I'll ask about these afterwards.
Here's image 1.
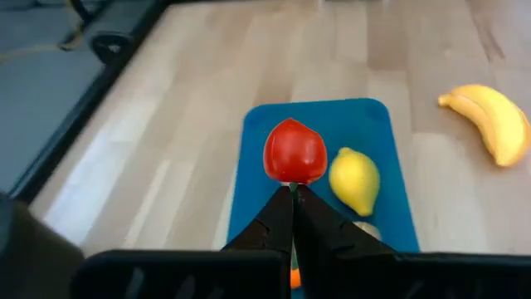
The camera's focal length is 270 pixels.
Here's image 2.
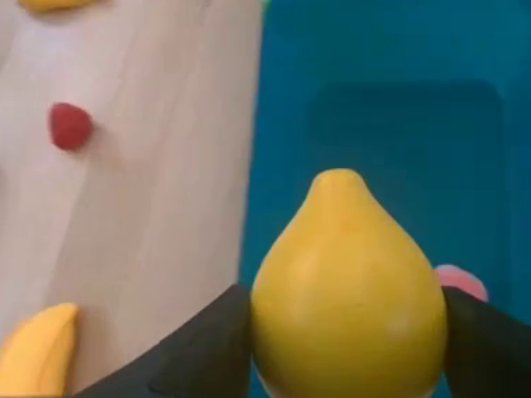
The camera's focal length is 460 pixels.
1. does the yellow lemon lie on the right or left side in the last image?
right
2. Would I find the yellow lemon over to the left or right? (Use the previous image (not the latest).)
right
